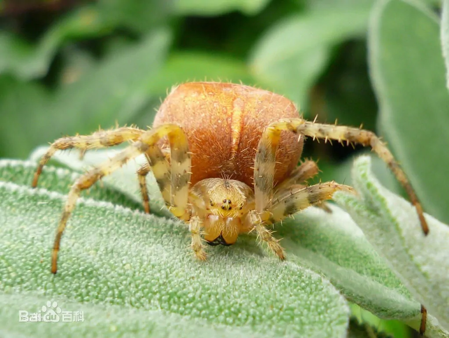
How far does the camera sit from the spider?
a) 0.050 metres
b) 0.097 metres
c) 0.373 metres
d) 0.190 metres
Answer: a
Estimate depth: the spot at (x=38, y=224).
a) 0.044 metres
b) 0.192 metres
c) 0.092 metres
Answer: a
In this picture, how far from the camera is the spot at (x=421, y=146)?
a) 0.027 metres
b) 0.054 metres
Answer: b
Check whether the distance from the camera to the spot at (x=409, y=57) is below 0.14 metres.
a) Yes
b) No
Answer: a
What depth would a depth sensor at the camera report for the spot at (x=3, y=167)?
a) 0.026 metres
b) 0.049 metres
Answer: b
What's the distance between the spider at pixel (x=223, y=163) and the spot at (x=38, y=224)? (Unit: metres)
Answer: 0.013 metres
